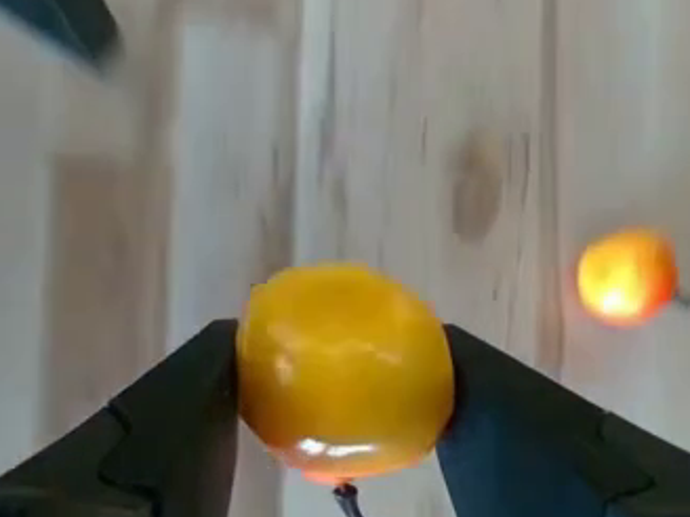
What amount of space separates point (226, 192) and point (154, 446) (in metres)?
0.183

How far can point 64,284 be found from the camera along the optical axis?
23.4cm

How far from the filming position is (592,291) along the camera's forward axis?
9.53 inches

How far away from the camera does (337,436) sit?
9.1 centimetres

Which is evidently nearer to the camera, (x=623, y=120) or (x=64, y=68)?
(x=64, y=68)

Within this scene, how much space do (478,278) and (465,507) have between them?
166mm

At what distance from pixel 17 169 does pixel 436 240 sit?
153 millimetres

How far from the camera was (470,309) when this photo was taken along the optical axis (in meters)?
0.252

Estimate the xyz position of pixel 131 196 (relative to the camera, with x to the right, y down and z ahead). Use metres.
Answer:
(-0.077, -0.022, 0.237)

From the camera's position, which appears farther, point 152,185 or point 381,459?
point 152,185

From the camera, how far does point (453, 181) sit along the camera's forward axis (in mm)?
253

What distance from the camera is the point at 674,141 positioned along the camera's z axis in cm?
26.3

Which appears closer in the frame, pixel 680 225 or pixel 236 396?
pixel 236 396

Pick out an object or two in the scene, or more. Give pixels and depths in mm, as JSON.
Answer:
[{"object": "small yellow-orange fruit", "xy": [343, 368], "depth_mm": 90}]

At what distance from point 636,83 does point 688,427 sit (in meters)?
0.127

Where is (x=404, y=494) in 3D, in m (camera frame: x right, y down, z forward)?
(0.021, 0.084, 0.247)

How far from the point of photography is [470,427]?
8.9cm

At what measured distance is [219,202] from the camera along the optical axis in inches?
9.51
